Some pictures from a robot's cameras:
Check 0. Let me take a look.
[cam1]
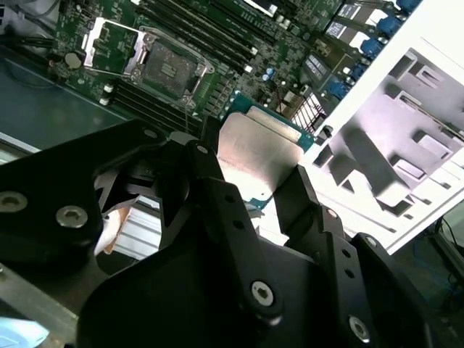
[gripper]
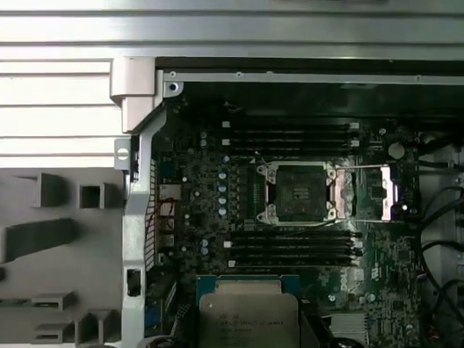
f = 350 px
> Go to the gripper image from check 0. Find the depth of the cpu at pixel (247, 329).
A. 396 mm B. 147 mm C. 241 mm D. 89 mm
B
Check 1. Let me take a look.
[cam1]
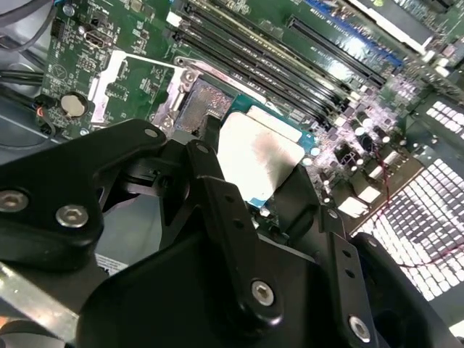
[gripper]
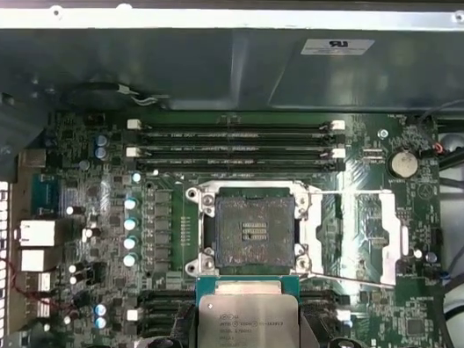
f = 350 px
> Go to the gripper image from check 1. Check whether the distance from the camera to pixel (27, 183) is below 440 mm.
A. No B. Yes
B
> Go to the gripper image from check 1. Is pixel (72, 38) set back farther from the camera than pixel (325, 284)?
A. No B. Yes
A
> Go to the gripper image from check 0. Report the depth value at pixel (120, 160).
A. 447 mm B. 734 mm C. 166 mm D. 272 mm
D
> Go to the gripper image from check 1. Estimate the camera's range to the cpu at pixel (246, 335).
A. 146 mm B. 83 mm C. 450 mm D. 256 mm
A
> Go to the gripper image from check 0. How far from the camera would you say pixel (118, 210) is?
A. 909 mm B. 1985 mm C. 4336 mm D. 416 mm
D
